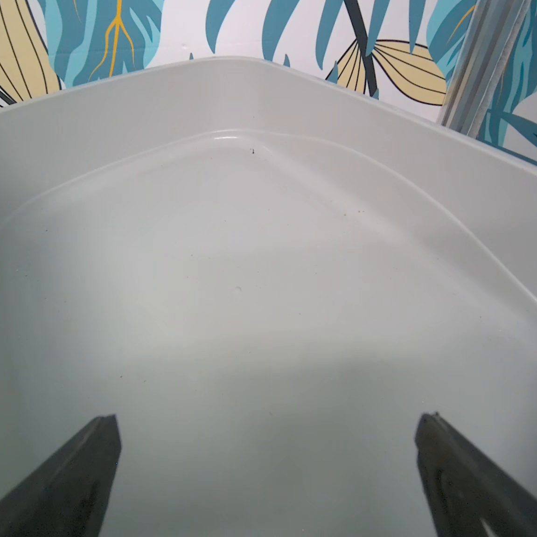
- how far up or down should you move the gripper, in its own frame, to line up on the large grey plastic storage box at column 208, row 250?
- down 0.034 m
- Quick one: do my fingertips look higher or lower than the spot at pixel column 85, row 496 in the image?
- higher
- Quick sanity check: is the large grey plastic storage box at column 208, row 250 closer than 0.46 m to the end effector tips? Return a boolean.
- true
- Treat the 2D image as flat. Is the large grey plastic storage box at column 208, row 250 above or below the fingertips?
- above
